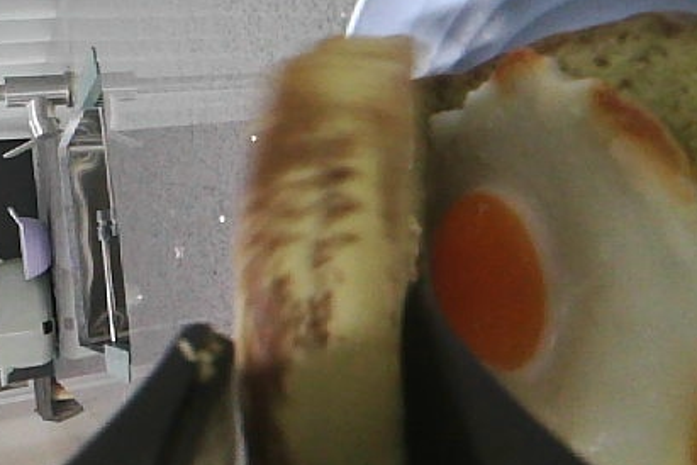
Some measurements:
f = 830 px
The Euclidean distance from the gripper fingertips to the bread is 2.1 cm.
In the pointing direction, the distance still to close between the jaws and the egg is 3.9 cm.
The side-to-side move that centers the gripper on the egg is 4.7 cm to the right.
